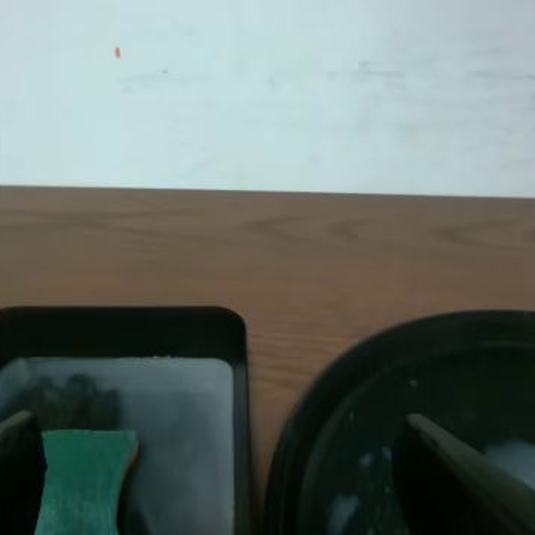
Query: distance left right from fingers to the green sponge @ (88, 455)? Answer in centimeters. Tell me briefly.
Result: To be in line with the green sponge @ (88, 455), the fingertips should slide 6.6 cm left.
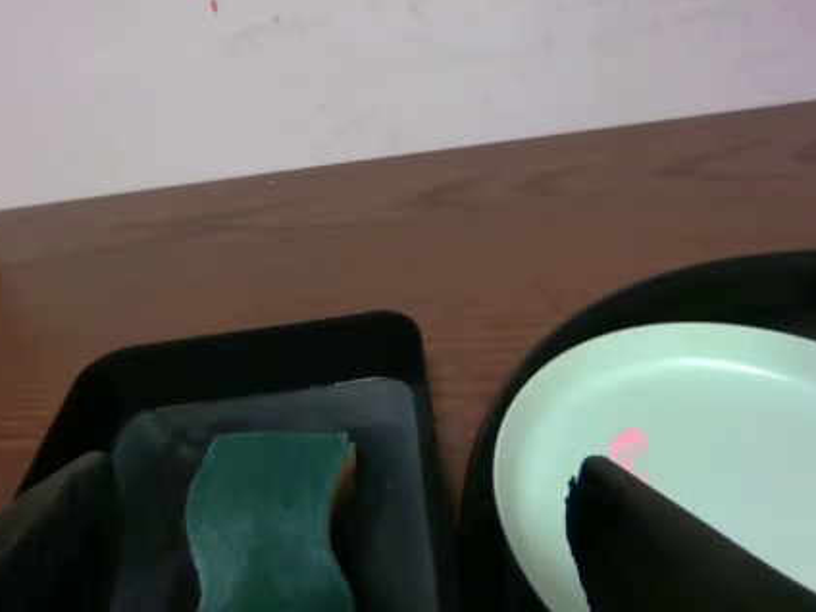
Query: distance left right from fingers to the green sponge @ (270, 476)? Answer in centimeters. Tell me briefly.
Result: To be in line with the green sponge @ (270, 476), the fingertips should slide 3.1 cm left.
